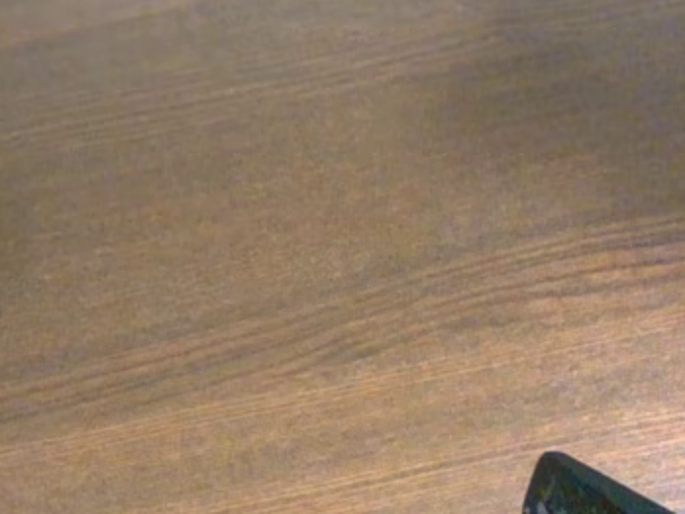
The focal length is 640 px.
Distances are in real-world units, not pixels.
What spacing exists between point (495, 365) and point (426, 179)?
0.12m

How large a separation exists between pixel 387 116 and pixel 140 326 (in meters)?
0.20

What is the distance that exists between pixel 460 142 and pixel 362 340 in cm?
14.1

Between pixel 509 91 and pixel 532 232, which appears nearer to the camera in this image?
pixel 532 232

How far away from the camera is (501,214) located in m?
0.39

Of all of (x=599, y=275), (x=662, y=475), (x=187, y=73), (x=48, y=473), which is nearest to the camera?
(x=48, y=473)

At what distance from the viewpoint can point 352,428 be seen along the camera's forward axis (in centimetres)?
33.1

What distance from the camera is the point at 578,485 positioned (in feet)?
0.30

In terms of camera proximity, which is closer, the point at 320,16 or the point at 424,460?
the point at 424,460

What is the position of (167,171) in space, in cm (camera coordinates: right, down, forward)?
(-10.9, -5.4, 38.8)

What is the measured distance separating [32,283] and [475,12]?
338 mm

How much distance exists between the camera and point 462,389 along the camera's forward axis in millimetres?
343

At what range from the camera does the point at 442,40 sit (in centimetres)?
43.7

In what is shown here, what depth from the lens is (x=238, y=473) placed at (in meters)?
0.32

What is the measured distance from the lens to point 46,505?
305mm

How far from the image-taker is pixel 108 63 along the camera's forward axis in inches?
16.55

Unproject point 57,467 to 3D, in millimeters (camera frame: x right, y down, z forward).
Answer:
(-148, 111, 312)

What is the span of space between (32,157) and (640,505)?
39.7 cm

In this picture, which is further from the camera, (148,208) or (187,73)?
(187,73)

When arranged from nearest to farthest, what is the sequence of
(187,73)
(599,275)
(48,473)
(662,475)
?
(48,473) < (662,475) < (599,275) < (187,73)

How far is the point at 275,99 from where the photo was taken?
0.41 meters

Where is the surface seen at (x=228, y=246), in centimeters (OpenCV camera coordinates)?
(-6.7, -0.6, 36.9)

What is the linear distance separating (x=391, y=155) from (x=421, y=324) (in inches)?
4.25
